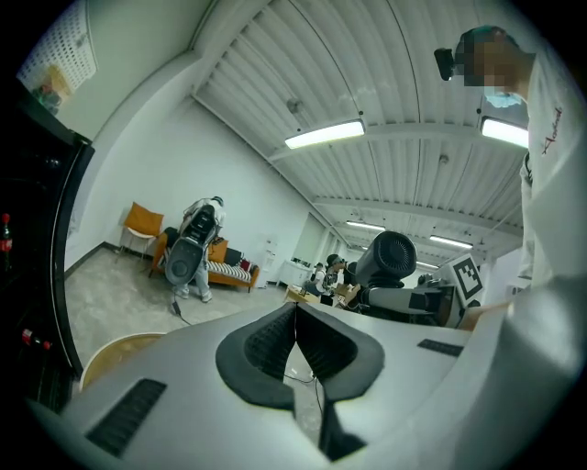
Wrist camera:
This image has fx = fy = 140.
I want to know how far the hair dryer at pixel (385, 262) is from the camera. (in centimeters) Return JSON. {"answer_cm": 17.0}
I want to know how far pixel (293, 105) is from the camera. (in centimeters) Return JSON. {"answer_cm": 126.7}
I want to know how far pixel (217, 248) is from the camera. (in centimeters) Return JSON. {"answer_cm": 225.8}
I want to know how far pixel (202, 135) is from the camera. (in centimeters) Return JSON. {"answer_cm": 187.8}
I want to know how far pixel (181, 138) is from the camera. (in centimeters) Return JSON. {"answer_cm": 162.4}
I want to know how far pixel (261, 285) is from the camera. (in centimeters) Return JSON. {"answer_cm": 309.7}
